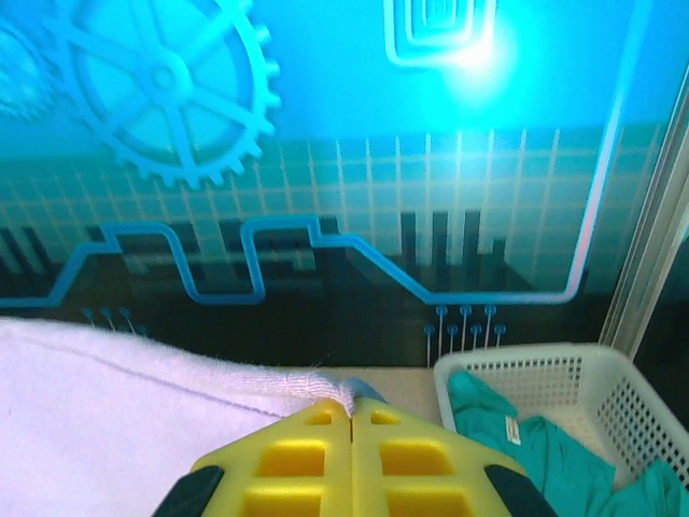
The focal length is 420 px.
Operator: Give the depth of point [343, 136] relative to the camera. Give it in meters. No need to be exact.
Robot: Close to 0.52 meters.
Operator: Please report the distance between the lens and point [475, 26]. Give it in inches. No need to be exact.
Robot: 17 inches, roughly.
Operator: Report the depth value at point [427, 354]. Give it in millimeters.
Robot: 704 millimeters from the camera.
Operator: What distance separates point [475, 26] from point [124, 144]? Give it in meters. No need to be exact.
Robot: Around 0.46 meters.
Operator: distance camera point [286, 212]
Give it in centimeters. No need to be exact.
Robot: Roughly 59 centimeters from the viewpoint.
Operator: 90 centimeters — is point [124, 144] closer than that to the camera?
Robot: yes
